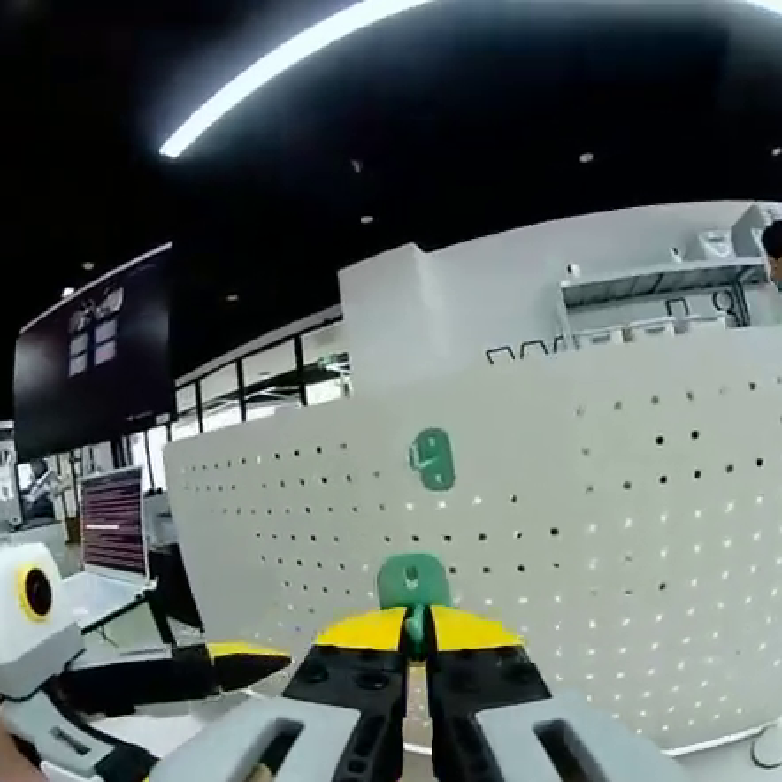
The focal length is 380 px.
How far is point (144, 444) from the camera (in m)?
5.182
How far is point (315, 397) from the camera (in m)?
3.961
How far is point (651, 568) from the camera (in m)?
0.204
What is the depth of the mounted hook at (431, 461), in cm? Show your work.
True size ≈ 4.4 cm
Edge pixels: (427, 429), (435, 490)
Size in the image = sqrt((435 - 427)^2 + (490 - 429)^2) = 62 px
Depth = focal length * true size / size in the image = 380 * 4.4 / 62 = 27.0 cm
